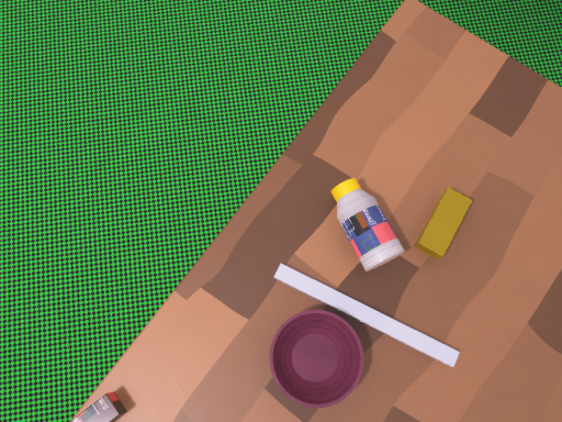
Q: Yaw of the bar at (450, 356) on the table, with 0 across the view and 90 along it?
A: 27°.
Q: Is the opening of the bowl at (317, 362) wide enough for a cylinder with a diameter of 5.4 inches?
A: No.
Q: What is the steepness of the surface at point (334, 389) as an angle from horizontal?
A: 54°.
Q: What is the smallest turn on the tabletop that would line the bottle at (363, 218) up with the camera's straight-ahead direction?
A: 26°.
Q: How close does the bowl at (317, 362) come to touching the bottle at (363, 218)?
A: 2.2 inches.
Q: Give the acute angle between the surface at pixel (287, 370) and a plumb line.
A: 41°.
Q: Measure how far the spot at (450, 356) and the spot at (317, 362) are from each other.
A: 5.3 inches.
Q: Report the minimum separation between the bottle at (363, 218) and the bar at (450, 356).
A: 1.2 inches.
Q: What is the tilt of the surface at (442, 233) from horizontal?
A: 0°.
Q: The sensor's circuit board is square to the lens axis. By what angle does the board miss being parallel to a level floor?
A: 16°.
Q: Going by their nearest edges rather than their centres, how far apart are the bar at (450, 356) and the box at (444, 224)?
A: 3.2 inches.
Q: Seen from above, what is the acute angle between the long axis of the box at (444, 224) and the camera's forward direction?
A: 31°.
